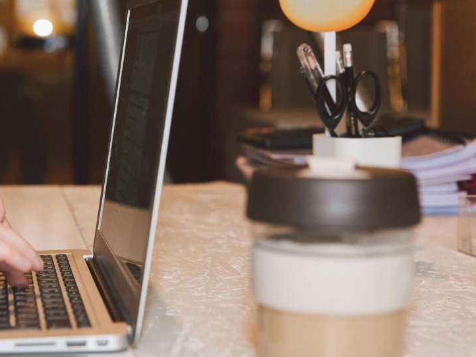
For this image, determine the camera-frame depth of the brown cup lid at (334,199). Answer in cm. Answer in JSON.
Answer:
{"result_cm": 69.2}
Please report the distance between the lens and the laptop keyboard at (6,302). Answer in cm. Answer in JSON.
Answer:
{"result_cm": 88.5}
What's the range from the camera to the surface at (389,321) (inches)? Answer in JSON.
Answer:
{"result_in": 28.0}
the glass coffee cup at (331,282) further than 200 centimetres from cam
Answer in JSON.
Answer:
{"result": false}
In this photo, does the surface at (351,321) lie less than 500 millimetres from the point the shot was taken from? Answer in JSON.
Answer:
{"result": false}
